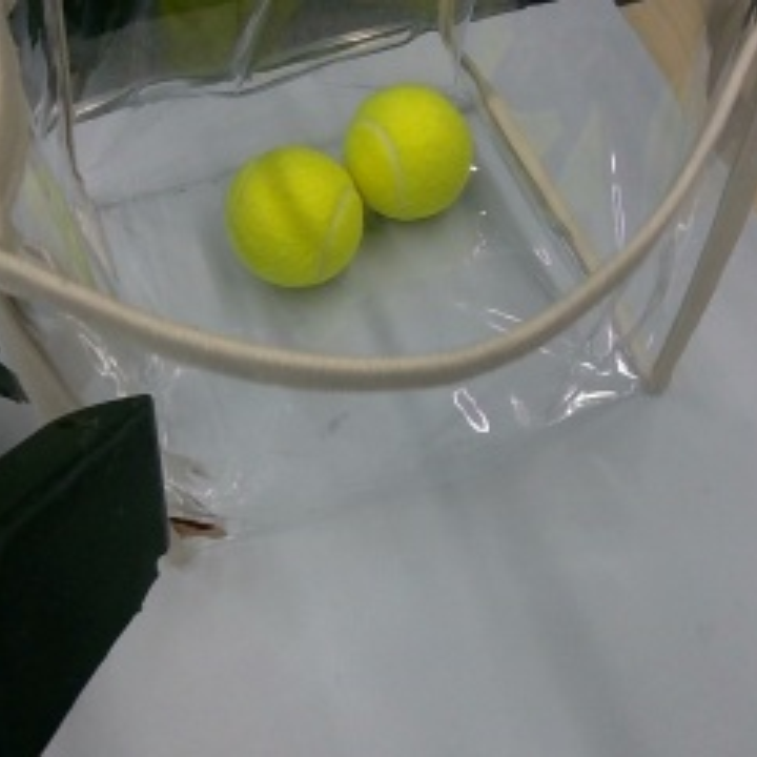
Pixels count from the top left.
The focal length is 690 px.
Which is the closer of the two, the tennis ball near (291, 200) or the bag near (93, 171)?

The tennis ball.

